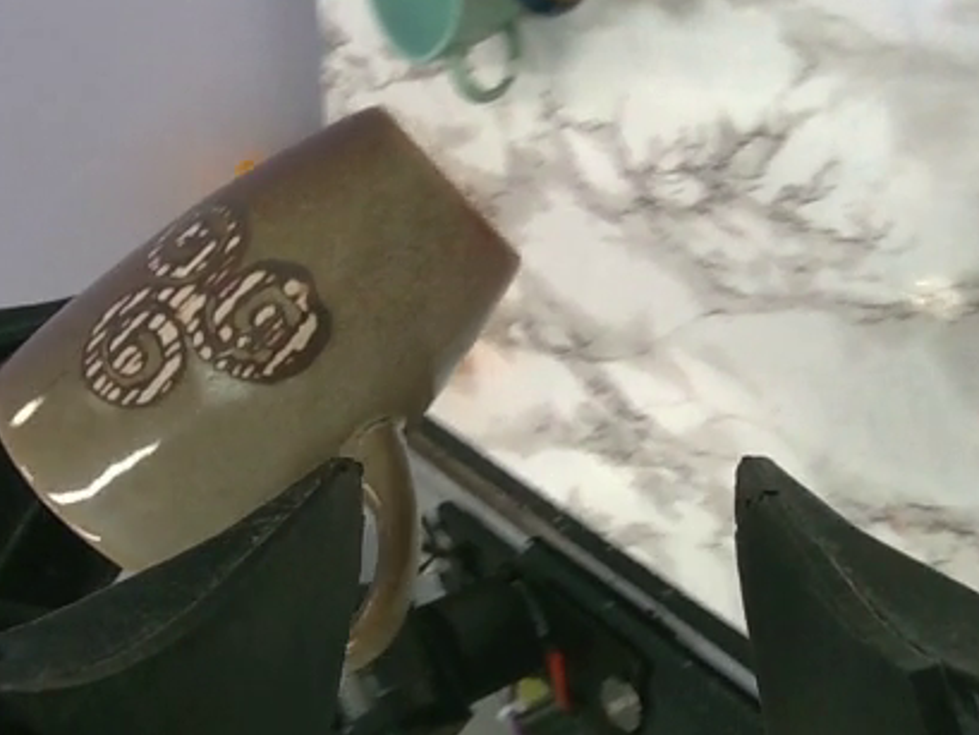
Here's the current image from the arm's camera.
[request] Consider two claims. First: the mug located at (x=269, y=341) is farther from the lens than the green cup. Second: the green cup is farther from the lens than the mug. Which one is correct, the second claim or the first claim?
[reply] the second claim
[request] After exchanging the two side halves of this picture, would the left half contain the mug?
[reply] no
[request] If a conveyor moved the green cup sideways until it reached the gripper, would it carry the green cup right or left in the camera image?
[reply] right
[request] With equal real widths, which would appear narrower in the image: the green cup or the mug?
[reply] the green cup
